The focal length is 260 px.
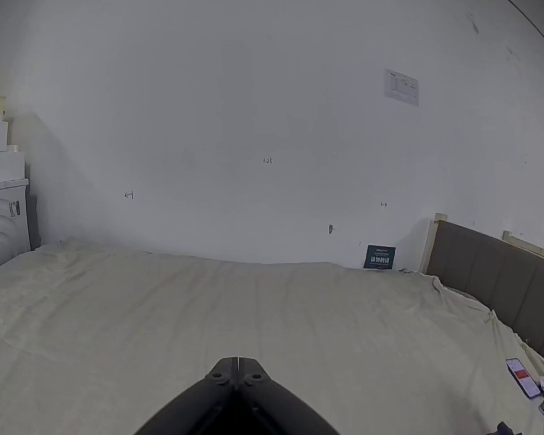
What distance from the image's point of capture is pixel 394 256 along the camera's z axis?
1.283 metres

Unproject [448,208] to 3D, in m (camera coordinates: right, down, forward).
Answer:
(1.036, -0.085, 1.281)

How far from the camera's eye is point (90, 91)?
0.965 m

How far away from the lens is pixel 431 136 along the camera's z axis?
1.204m

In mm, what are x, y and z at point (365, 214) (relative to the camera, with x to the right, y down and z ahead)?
(469, -21, 1228)

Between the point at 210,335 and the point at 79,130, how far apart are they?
1.186 m

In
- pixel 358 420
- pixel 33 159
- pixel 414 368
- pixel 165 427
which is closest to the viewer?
pixel 165 427

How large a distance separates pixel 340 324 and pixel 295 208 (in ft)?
2.048

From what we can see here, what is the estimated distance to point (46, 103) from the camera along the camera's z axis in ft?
3.053

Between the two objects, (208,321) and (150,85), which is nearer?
(208,321)

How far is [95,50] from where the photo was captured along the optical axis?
3.028 feet

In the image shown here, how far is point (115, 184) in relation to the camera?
106.1cm

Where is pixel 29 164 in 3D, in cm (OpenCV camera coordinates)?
(-132.9, -35.5, 96.7)

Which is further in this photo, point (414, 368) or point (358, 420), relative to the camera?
point (414, 368)

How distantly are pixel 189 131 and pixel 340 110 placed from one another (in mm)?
700

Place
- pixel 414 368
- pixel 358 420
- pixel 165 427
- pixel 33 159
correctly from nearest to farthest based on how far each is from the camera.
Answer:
pixel 165 427, pixel 358 420, pixel 414 368, pixel 33 159

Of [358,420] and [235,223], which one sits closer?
[358,420]

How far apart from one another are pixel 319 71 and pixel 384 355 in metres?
1.166

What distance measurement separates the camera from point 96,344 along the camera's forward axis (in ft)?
1.347

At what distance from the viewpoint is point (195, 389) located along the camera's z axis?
0.073 metres

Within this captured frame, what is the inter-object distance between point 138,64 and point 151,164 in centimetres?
51.6

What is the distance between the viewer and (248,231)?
3.845 feet

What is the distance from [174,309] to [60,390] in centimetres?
37.6
